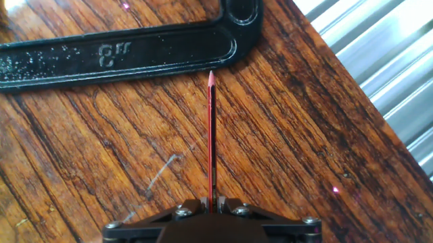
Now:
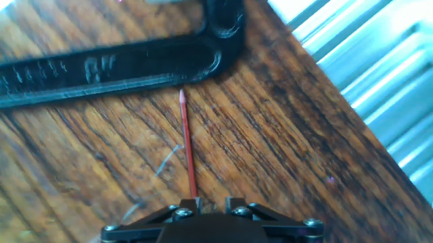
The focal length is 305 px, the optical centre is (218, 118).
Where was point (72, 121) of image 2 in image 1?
[82, 106]
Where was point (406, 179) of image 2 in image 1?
[426, 177]
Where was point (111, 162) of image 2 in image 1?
[120, 149]
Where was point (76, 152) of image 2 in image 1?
[84, 138]
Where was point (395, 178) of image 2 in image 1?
[414, 176]
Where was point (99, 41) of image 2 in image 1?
[113, 26]
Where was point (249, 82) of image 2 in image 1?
[266, 72]
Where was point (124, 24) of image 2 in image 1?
[140, 11]
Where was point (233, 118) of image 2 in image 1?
[247, 109]
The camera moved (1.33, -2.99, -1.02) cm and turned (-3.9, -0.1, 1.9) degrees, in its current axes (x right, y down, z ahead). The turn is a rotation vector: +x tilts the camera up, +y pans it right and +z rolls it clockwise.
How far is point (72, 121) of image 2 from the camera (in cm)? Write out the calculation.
In image 1: (82, 106)
Lens distortion: small
With the camera's turn undone = (82, 106) rotated by (3.9, 0.1, -1.9) degrees = (81, 90)
Disparity in y = 90 − 121 = -31 px
Pixels from centre = 90 − 118 = -28 px
Depth = (focal length × move down − pixels from centre × move ahead) ÷ disparity = (305 × (-2.99) − (-28) × (-1.02)) ÷ (-31) = (-911.95 − 28.56) ÷ (-31) = -940.51 ÷ (-31) = 30.3 cm
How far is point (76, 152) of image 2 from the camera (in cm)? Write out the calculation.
In image 1: (84, 138)
Lens distortion: small
With the camera's turn undone = (84, 138) rotated by (3.9, 0.1, -1.9) degrees = (85, 122)
Disparity in y = 122 − 152 = -30 px
Pixels from centre = 122 − 118 = 4 px
Depth = (focal length × move down − pixels from centre × move ahead) ÷ disparity = (305 × (-2.99) − 4 × (-1.02)) ÷ (-30) = (-911.95 − (-4.08)) ÷ (-30) = -907.87 ÷ (-30) = 30.3 cm
